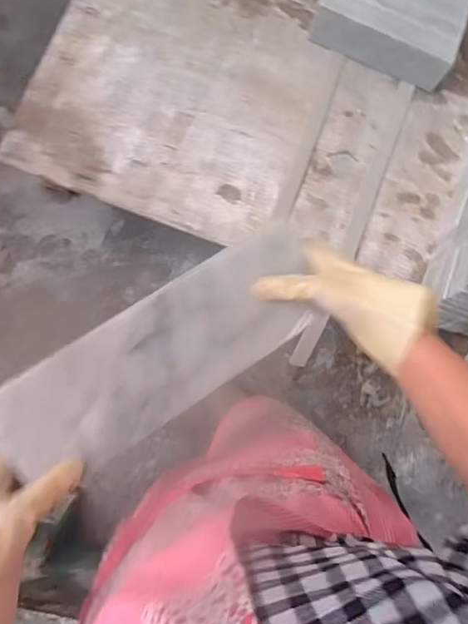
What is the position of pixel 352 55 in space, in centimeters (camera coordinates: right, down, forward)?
(26.2, -56.6, 99.8)

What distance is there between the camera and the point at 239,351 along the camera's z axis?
451mm

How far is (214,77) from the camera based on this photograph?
1003 millimetres

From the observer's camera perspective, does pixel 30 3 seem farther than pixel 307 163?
Yes

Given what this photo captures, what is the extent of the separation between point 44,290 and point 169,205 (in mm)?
441

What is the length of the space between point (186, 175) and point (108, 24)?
375 mm

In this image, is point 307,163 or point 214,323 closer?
point 214,323

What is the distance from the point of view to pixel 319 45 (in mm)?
1012

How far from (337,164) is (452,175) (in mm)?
262

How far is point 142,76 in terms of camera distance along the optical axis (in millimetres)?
997

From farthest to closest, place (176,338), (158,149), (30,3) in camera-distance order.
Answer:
(30,3)
(158,149)
(176,338)

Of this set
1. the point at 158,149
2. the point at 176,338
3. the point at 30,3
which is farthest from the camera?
the point at 30,3

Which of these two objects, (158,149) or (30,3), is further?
(30,3)

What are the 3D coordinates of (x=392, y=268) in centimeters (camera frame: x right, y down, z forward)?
(34.2, -9.6, 99.9)

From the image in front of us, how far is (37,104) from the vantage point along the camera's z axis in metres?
0.990

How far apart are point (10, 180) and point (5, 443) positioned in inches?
39.47

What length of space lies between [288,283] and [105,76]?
802mm

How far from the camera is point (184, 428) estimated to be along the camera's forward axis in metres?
1.229

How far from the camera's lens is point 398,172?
100.5 cm

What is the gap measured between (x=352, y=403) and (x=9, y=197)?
39.60 inches

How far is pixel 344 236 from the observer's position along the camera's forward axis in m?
0.994

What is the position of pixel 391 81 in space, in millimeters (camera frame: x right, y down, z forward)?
(353, -516, 1012)

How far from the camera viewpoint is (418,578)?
8.13 inches
